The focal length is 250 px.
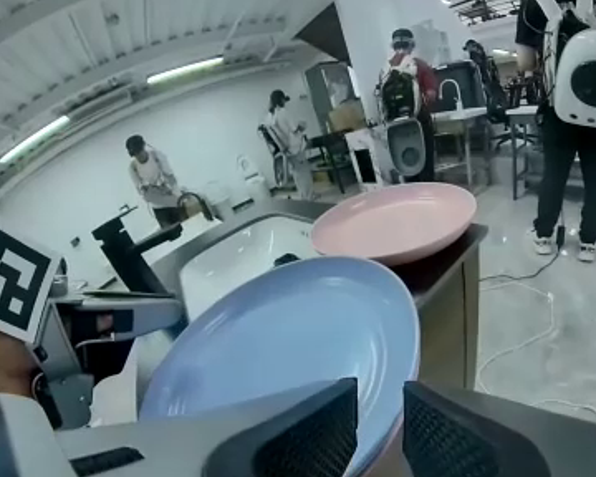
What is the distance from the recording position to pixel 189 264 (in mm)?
671

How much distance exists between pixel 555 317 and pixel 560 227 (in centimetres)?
66.4

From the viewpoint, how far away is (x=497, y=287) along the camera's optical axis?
0.98 m

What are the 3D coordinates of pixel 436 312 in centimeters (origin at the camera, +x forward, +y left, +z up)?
(27.7, -17.4, -9.6)

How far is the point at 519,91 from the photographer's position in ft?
5.41

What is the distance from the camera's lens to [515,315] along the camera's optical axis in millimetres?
795

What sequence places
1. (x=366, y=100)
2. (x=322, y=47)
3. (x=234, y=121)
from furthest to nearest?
(x=234, y=121) > (x=322, y=47) > (x=366, y=100)

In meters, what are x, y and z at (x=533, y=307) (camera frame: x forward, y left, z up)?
(0.767, -1.048, -0.311)

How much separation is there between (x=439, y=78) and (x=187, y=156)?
4.25 meters

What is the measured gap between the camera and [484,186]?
203.5cm

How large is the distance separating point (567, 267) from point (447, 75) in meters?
2.32

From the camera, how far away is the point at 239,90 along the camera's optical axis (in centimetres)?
471.8

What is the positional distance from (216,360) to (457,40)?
18.905 ft

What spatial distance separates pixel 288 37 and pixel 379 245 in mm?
4759

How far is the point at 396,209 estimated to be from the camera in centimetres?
41.8

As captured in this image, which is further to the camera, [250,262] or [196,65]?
[196,65]

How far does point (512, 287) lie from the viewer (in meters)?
0.93

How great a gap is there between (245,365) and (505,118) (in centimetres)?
307.4

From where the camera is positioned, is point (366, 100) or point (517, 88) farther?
point (366, 100)

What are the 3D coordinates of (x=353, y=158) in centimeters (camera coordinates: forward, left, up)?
(297.9, -64.3, 100.2)

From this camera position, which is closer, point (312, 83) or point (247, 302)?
point (247, 302)

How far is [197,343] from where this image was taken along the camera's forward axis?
0.22 metres

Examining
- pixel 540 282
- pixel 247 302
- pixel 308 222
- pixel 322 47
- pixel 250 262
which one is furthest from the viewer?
pixel 322 47
